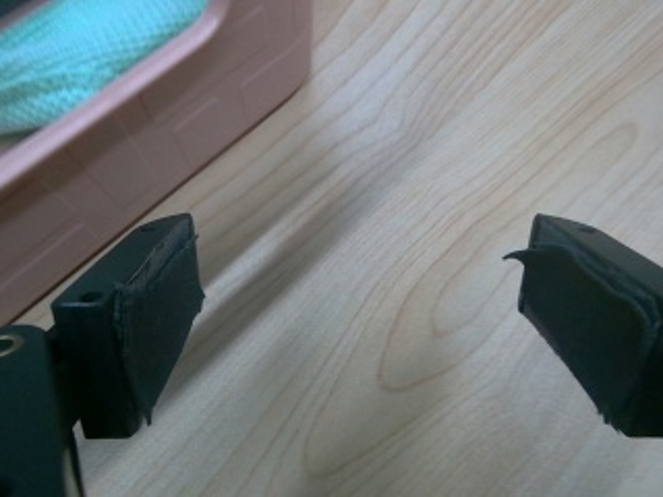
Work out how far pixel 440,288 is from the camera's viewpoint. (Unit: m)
roughly 0.135 m
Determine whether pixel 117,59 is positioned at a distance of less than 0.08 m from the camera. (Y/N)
N
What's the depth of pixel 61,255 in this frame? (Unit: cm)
roughly 12.4 cm
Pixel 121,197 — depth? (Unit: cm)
roughly 12.7 cm
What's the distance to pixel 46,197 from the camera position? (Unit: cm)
roughly 10.5 cm
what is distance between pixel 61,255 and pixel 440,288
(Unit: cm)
roughly 10.9 cm
